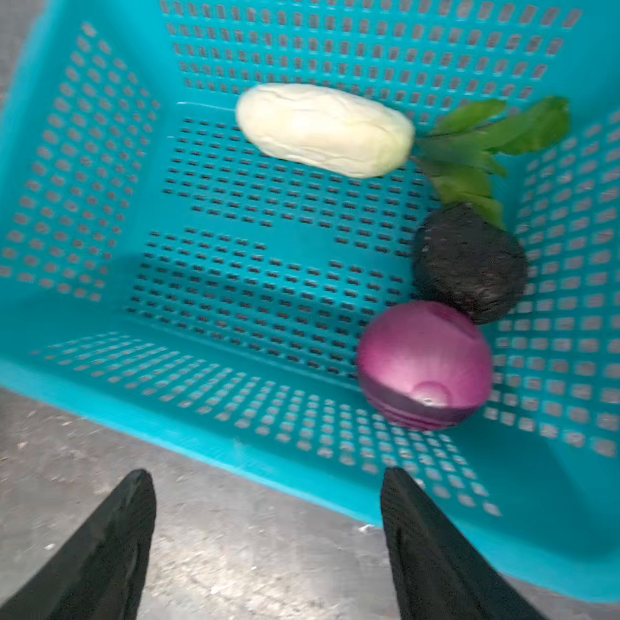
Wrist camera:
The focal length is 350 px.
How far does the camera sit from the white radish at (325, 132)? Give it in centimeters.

Around 23.6 centimeters

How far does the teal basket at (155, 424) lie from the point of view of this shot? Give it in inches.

Around 6.4 inches

